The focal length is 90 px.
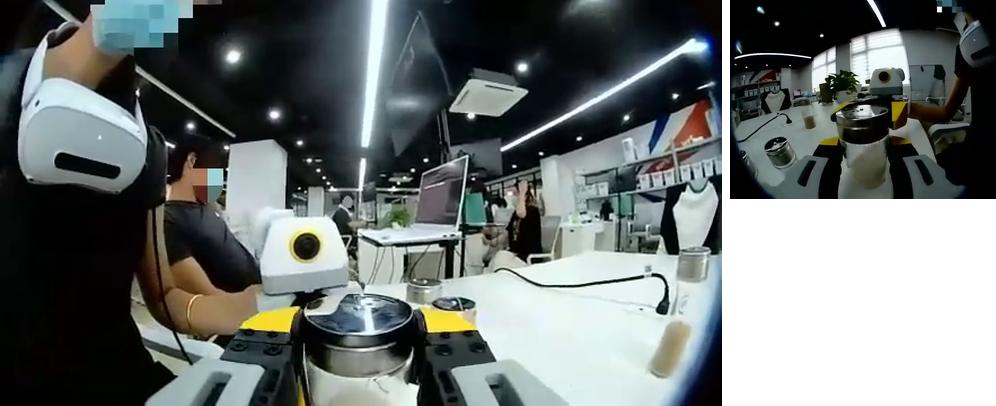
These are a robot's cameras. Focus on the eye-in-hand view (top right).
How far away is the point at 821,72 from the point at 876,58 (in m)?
2.412

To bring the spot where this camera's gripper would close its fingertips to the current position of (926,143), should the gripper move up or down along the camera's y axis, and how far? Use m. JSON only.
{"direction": "down", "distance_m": 0.063}

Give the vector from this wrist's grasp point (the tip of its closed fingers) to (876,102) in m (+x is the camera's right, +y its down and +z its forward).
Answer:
(0.022, -0.043, 0.042)

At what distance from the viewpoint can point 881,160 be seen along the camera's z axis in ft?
0.256

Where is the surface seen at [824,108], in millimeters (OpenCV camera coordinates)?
(-354, 84, 696)

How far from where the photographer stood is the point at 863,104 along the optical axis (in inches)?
5.84

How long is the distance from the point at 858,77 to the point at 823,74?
1670 mm

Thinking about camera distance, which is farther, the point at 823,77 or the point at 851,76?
the point at 823,77

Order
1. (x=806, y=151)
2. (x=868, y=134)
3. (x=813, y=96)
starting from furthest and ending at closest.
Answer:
(x=813, y=96) → (x=806, y=151) → (x=868, y=134)

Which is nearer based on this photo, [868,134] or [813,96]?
[868,134]

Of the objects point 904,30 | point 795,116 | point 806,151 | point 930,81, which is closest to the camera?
point 806,151

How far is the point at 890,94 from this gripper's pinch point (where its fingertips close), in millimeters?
97

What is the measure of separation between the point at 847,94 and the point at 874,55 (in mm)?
1934

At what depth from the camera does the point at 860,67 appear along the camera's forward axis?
2.564m

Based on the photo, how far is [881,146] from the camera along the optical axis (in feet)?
0.242

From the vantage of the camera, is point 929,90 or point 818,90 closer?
point 929,90

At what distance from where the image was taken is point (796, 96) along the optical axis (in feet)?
7.690

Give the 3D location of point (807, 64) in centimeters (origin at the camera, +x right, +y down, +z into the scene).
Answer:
(-308.8, -179.6, 362.0)

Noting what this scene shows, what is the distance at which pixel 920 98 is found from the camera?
172.8 centimetres

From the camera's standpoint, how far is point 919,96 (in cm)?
173.8

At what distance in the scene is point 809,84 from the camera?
12.066 ft

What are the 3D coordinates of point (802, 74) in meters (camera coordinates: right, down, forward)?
(-3.605, -1.411, 3.875)

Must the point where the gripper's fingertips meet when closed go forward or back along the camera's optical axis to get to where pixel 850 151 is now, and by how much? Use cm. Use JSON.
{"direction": "back", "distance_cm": 5.0}

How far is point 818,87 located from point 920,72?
3845 millimetres

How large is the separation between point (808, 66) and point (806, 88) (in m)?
1.169

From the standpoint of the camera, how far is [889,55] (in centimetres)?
215.2

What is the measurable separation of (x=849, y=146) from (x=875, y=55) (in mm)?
2611
